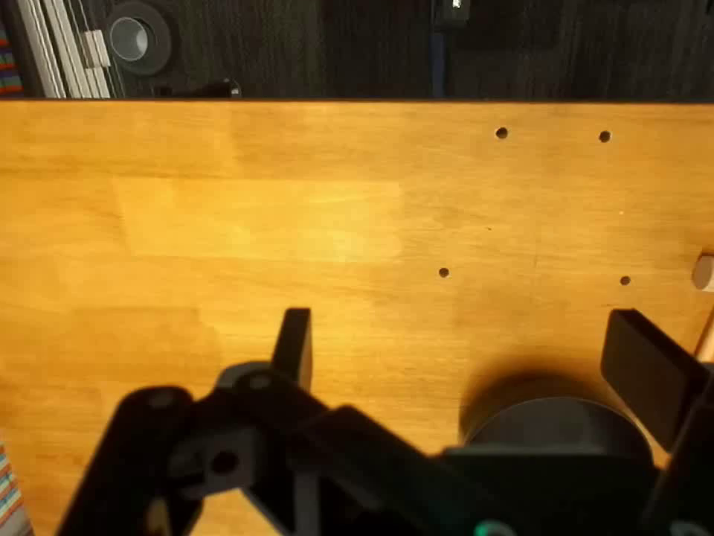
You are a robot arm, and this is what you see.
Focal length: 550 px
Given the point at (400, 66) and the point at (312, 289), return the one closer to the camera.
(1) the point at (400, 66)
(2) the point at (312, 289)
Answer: 2
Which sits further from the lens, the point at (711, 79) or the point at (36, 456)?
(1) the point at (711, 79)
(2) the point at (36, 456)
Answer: 1
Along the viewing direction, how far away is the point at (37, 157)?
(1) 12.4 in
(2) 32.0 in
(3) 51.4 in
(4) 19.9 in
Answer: 4
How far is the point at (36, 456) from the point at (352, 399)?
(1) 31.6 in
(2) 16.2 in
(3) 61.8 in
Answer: 2
